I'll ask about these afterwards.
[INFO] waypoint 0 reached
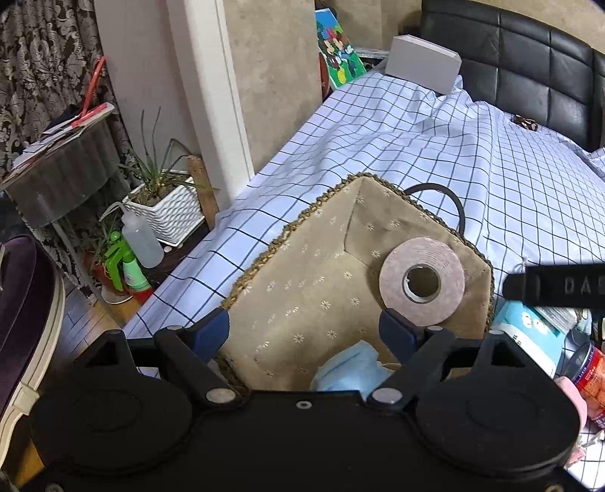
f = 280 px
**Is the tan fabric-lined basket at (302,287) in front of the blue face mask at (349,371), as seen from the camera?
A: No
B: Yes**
A

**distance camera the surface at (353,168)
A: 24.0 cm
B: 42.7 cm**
B

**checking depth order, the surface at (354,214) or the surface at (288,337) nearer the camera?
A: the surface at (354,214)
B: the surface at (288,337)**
B

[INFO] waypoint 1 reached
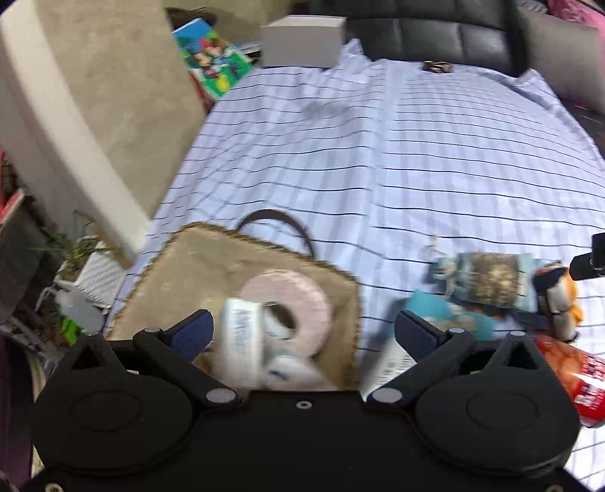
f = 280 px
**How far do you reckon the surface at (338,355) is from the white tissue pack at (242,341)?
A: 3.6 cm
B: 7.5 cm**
B

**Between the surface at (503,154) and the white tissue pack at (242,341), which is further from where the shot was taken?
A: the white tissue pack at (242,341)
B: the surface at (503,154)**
B

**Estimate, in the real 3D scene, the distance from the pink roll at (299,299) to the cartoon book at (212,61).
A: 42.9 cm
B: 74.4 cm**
B

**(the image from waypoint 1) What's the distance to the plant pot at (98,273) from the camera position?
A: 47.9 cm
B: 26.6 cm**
A

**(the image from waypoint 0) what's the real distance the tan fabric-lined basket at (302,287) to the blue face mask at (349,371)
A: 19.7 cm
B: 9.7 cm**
B

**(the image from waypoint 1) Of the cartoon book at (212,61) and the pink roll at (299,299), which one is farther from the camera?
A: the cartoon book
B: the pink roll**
A

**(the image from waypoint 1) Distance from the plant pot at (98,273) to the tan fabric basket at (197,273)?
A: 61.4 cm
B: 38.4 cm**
B

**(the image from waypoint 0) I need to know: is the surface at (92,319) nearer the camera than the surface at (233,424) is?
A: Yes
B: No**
B

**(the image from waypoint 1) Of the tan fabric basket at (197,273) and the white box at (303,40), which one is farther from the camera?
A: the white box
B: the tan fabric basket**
A

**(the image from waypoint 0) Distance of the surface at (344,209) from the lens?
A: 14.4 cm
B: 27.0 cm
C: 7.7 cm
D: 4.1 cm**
B

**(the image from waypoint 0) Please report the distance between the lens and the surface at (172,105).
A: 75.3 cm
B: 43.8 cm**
B

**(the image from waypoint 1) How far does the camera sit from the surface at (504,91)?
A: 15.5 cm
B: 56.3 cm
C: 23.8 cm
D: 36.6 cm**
B

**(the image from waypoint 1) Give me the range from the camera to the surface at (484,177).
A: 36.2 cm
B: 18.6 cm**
A

